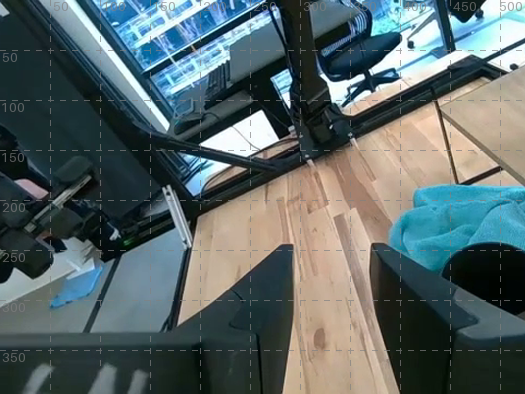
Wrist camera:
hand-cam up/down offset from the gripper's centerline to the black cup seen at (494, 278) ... down 126 mm
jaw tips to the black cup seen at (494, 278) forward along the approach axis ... 178 mm
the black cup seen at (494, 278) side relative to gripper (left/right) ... right
